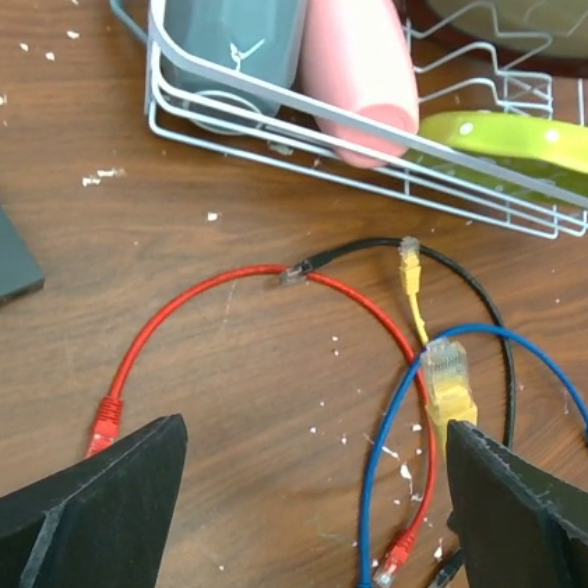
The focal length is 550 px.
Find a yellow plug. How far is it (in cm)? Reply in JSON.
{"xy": [444, 366], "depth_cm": 15.1}
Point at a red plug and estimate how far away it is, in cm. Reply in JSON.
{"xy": [398, 555], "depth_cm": 39.0}
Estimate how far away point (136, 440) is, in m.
0.122
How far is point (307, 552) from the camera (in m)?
0.367
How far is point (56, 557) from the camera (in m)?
0.081
